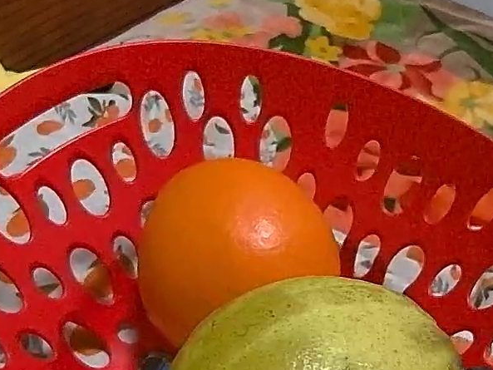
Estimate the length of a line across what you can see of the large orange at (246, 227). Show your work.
Physical size ≈ 7.0 cm
Opposite edges: (138, 276), (310, 200)
Size in the image = √((310 - 138)² + (276 - 200)²) = 188 px
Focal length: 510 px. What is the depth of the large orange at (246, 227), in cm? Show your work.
Distance = focal length × physical size / size in the image = 510 × 7.0 / 188 = 19.0 cm
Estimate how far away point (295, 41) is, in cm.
96.2
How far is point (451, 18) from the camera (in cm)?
108.8
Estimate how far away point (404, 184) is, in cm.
24.8
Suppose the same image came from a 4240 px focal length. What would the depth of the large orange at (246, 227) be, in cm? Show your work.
Distance = focal length × physical size / size in the image = 4240 × 7.0 / 188 = 157.9 cm
